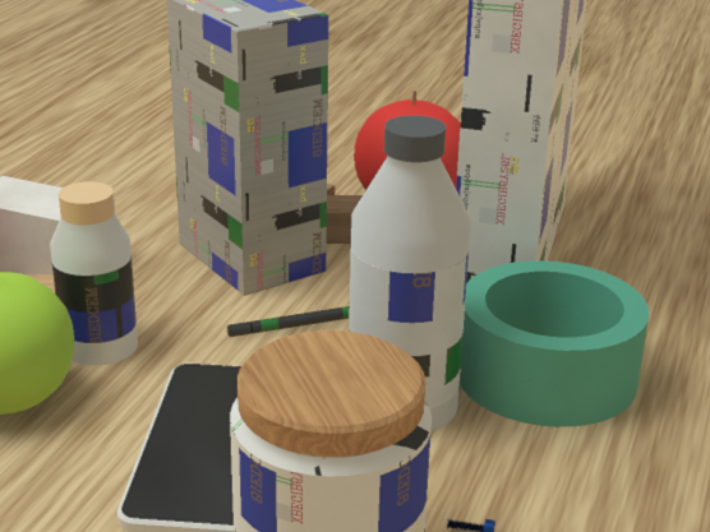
the bolt at pixel (475, 527) camera range (cm): 58.6
farther object (the spot at pixel (359, 211) | the spot at pixel (178, 156)): spot at pixel (178, 156)
the phone at pixel (185, 458) depth value (cm): 62.5
the spot at pixel (499, 475) vs the spot at pixel (542, 250) farther: spot at pixel (542, 250)
